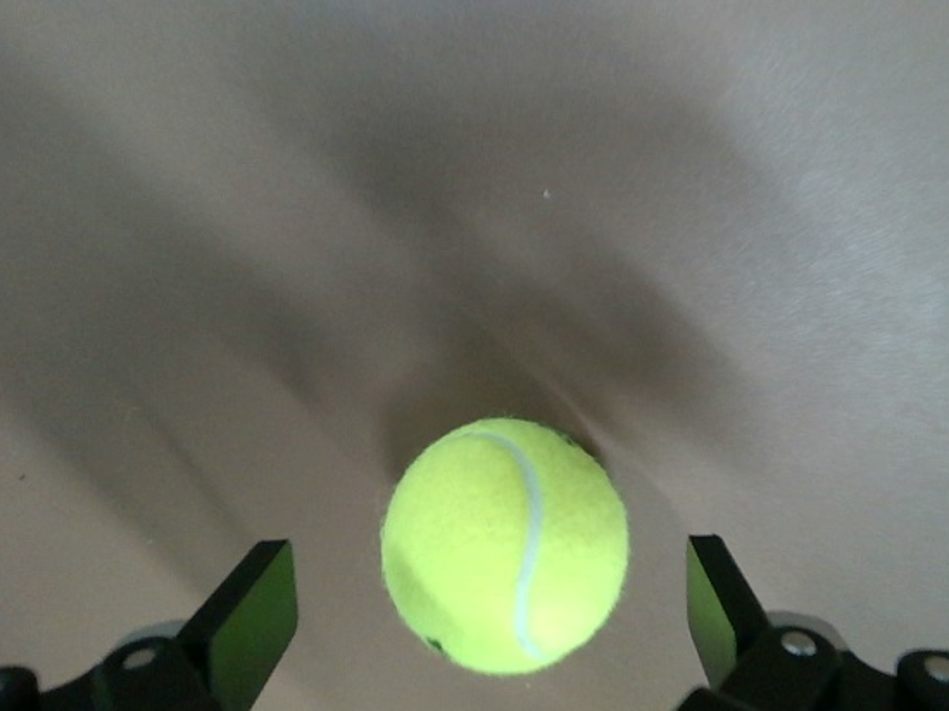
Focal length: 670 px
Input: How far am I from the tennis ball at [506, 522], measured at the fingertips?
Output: 0.5 in
